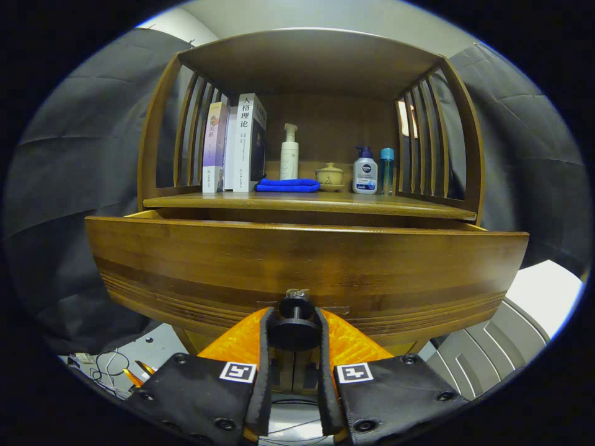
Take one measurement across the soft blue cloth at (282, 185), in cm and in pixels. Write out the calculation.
Physical span ≈ 13.3 cm
Edges: (256, 185), (319, 186)
Span in the image = √((319 − 256)² + (186 − 185)²) = 63 px
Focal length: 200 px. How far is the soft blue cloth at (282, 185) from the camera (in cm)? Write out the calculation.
Distance = focal length × physical span ÷ span in the image = 200 × 13.3 ÷ 63 = 42.2 cm
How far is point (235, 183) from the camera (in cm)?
39.6
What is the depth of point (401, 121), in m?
0.468
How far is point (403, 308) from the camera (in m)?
0.149
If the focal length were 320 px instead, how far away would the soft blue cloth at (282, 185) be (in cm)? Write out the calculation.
Distance = focal length × physical span ÷ span in the image = 320 × 13.3 ÷ 63 = 67.6 cm
